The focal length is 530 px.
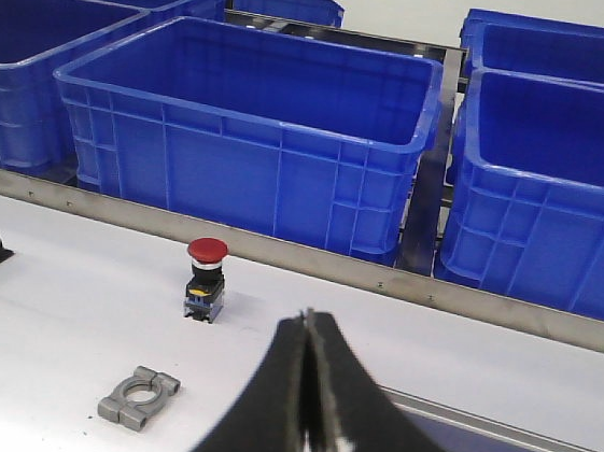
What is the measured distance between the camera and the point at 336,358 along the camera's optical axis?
0.305ft

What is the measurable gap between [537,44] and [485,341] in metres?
0.677

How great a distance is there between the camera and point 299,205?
0.601 m

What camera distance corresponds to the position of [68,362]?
45.7 cm

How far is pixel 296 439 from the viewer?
72mm

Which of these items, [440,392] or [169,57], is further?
[169,57]

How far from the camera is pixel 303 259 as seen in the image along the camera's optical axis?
24.68 inches

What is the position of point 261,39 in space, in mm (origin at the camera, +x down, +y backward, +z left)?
(-292, -823, 64)

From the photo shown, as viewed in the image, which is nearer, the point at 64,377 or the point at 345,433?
the point at 345,433

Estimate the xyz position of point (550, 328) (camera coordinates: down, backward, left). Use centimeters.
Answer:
(11.0, -57.9, -26.7)

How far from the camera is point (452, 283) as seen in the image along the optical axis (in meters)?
0.588

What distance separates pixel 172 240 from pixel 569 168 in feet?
1.901

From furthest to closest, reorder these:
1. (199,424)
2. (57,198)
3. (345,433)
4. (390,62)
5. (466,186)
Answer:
(390,62), (57,198), (466,186), (199,424), (345,433)

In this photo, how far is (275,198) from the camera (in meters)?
0.603

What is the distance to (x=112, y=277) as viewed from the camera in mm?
576

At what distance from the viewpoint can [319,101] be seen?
0.845 metres

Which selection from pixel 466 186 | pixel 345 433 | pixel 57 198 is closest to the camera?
pixel 345 433

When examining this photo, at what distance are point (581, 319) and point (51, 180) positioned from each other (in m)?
0.649

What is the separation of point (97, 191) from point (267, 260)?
241 millimetres

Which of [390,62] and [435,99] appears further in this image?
[390,62]

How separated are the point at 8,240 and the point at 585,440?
0.619 meters

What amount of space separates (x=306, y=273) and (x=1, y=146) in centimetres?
42.5

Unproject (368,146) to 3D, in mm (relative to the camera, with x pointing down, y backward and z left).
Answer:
(-79, -529, -67)
